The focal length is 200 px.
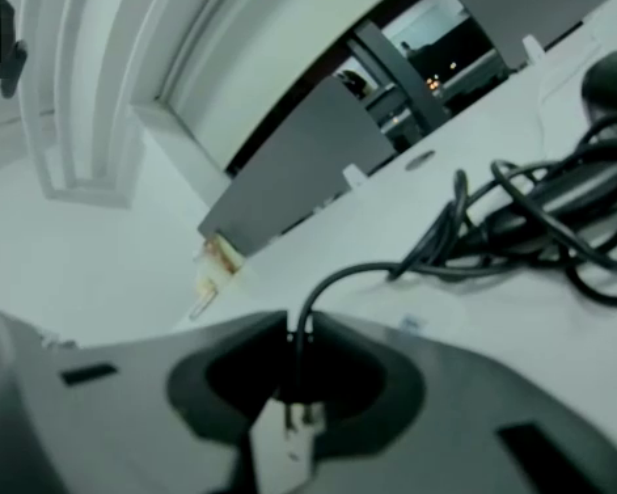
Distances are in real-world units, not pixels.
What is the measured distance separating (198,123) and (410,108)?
3.306 ft

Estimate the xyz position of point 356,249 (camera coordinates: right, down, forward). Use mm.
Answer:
(66, 4, 268)

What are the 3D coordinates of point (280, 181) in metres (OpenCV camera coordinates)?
(-0.080, -0.190, 0.546)

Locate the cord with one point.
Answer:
[375,267]

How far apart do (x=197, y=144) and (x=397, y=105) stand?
0.99m

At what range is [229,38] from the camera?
1.703ft

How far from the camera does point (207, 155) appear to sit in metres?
0.92

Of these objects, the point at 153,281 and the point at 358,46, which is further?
the point at 153,281

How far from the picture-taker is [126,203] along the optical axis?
115.1cm

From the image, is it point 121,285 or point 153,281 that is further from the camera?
point 153,281

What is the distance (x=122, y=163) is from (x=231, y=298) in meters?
1.26

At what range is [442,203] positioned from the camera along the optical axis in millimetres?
197

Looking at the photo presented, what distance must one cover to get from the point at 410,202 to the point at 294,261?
0.817 feet

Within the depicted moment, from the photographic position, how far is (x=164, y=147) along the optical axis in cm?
74.0

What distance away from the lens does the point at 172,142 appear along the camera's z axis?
77.8 centimetres

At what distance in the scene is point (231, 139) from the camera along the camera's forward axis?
819 mm

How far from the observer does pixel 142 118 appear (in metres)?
0.68

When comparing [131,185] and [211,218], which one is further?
[131,185]
